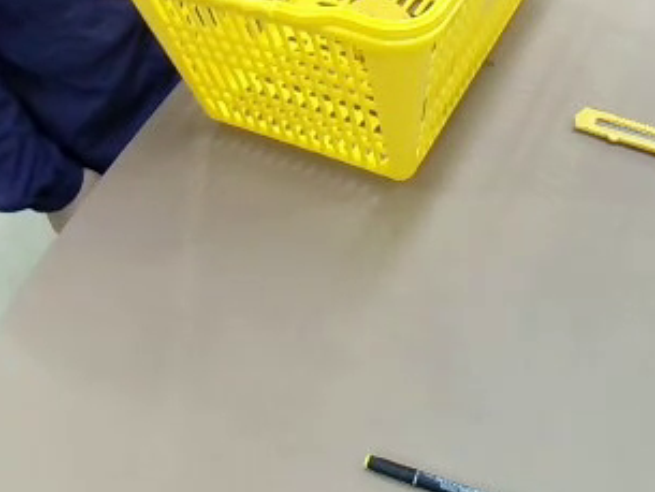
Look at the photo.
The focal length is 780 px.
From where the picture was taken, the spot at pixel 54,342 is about 56.5 centimetres away.
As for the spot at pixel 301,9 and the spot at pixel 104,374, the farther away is the spot at pixel 104,374.
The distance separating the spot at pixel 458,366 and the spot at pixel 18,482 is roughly 32.2 centimetres.
